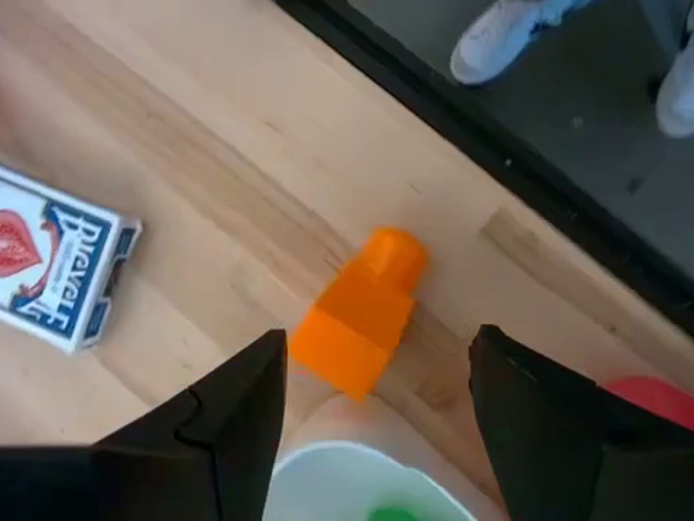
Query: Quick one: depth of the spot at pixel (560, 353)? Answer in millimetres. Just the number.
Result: 209
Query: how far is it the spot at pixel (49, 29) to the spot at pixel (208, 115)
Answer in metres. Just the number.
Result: 0.09
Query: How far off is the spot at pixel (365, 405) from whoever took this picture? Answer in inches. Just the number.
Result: 8
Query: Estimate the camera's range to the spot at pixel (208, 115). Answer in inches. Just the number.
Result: 9
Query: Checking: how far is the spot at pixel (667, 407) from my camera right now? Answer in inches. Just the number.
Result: 7
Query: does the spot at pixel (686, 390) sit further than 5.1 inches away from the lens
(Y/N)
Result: Y
